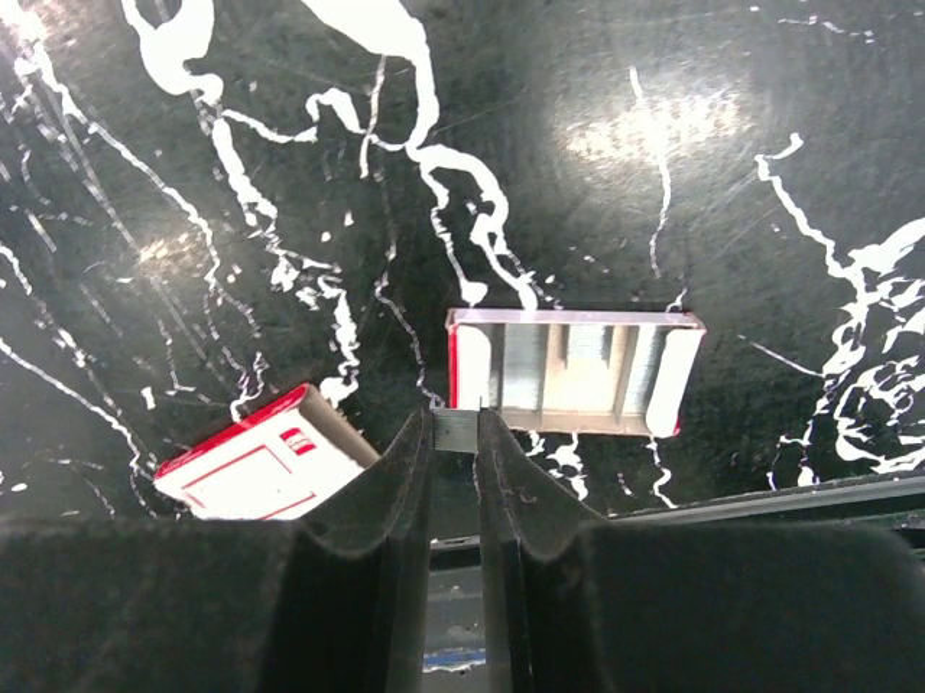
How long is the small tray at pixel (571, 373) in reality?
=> 6.8cm
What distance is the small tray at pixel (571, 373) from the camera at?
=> 17.2cm
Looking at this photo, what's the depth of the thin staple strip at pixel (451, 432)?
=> 15.2cm
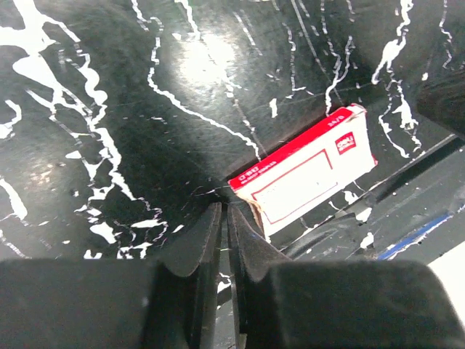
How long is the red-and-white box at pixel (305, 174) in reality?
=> 6.6cm
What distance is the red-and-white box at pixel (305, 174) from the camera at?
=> 14.1cm
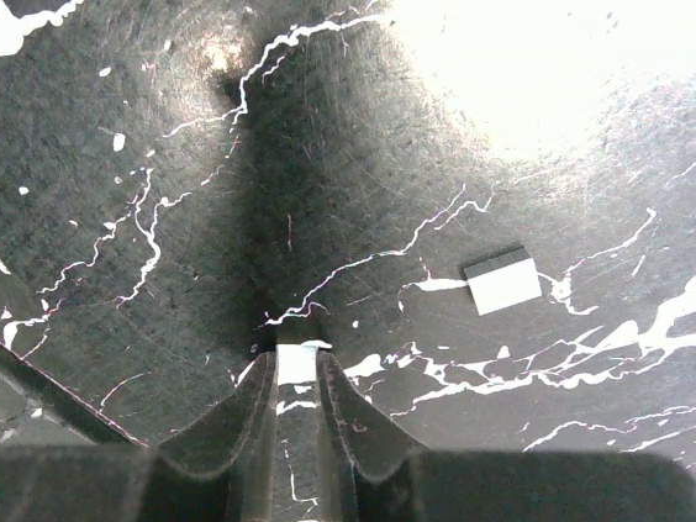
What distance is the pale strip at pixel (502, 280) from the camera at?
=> 12.5cm
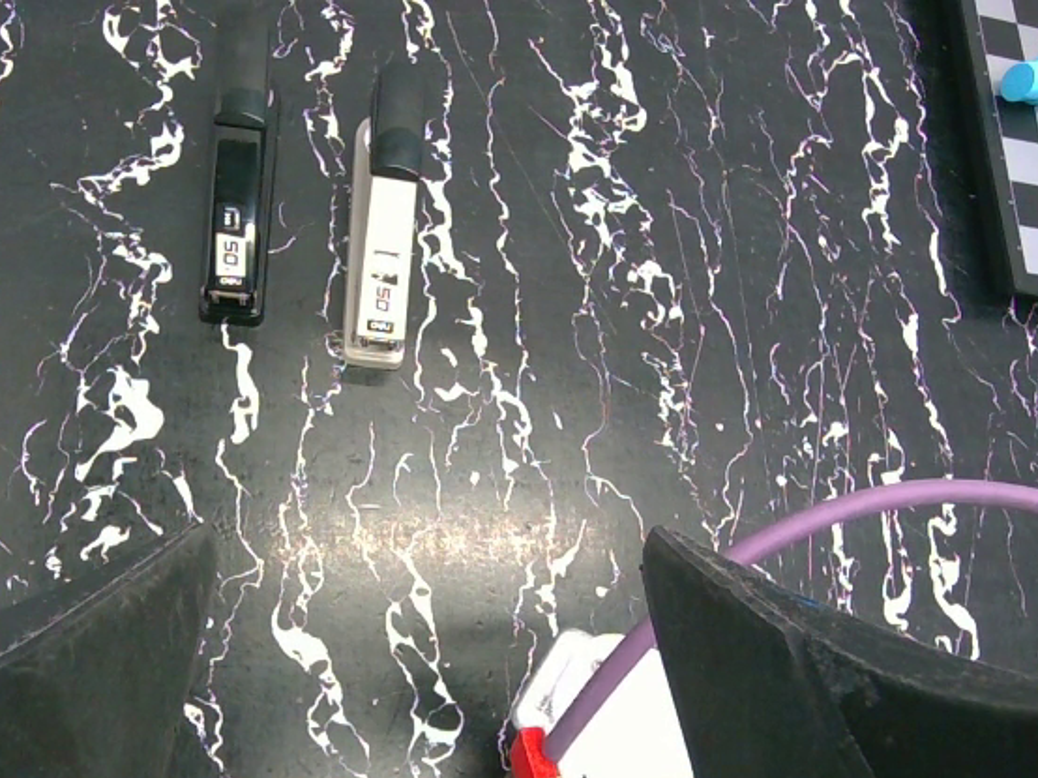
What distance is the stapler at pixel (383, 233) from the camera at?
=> 36.3cm
